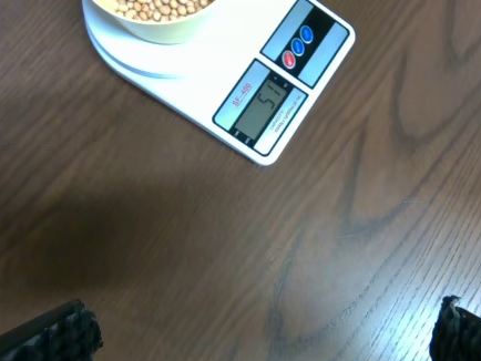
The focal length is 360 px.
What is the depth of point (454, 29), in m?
0.344
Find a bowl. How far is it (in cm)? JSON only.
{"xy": [165, 32], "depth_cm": 25.1}
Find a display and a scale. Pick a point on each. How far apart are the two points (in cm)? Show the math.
Display: at (268, 99), depth ≈ 30.3 cm
Scale: at (241, 79), depth ≈ 30.1 cm
Difference in the image plane ≈ 2.8 cm
Depth difference = 30.3 − 30.1 = 0.2 cm
Total distance = √(difference in the image plane² + depth difference²) = √(2.8² + 0.2²) = 2.8 cm
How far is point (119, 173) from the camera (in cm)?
30.5
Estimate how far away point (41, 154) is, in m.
0.304
